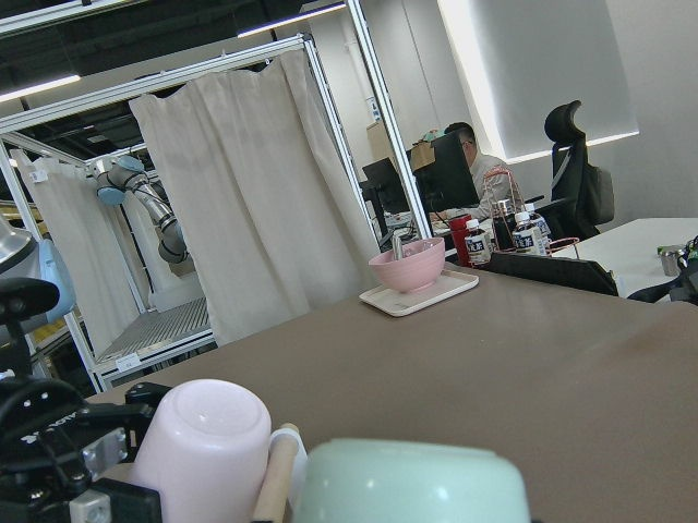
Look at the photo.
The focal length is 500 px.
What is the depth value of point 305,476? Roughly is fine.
It's roughly 13 centimeters from the lens.
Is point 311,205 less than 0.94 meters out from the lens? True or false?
False.
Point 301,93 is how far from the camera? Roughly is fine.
Around 194 centimeters.
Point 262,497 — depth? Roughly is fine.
Maybe 26 centimeters.
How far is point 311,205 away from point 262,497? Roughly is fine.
Straight line: 175 centimeters.
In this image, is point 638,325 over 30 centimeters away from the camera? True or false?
True.
